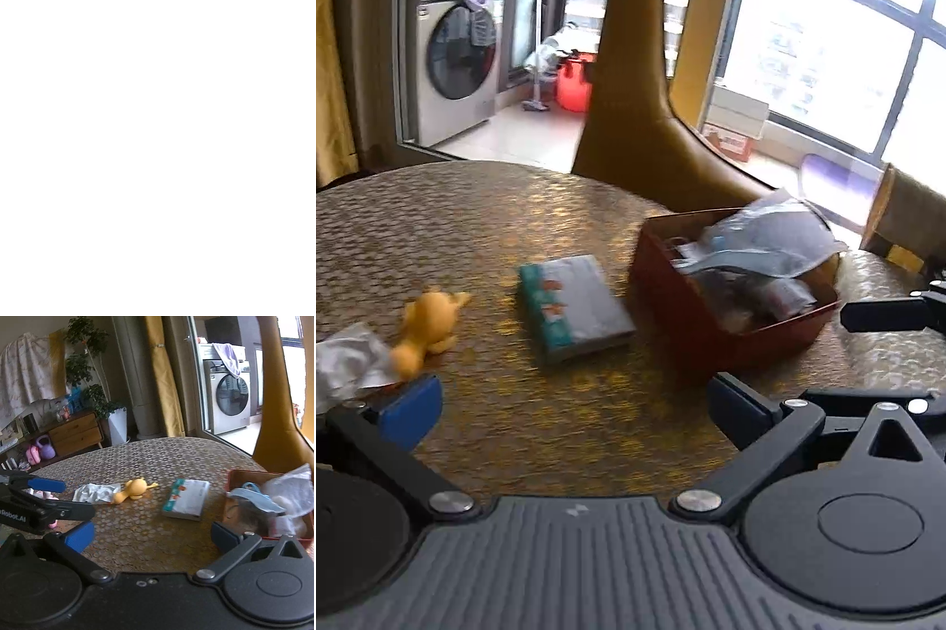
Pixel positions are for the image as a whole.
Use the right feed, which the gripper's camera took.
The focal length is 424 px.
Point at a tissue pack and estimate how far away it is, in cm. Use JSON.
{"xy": [574, 307], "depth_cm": 40.4}
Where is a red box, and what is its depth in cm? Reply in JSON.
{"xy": [698, 321], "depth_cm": 37.8}
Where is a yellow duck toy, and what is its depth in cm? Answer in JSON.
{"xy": [428, 325], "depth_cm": 36.0}
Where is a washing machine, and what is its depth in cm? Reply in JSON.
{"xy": [450, 53], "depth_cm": 162.7}
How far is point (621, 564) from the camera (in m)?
0.05
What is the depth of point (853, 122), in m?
2.02
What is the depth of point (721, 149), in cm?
219.5
